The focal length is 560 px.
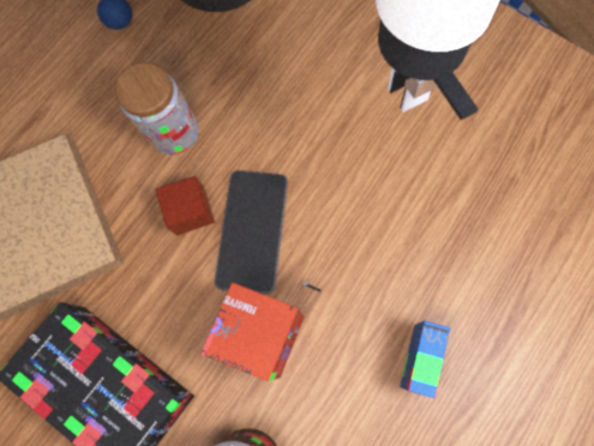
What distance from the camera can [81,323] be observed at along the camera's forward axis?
0.607 m

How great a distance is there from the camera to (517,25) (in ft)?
2.379

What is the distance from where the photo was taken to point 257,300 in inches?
21.38

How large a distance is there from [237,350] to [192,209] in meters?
0.185

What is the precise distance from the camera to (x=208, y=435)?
2.071ft

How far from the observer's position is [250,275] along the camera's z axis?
0.662 metres

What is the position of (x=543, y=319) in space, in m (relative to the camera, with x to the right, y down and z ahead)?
(0.287, 0.113, 0.634)

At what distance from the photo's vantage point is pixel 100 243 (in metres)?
0.659

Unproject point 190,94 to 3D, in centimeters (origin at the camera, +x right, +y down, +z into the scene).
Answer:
(-13.6, -16.6, 73.1)

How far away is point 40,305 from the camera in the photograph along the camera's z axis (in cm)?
67.8

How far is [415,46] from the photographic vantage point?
0.322 metres

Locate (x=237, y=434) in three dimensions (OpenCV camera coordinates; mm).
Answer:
(-59, 212, 576)

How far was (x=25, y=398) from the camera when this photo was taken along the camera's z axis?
1.945 feet
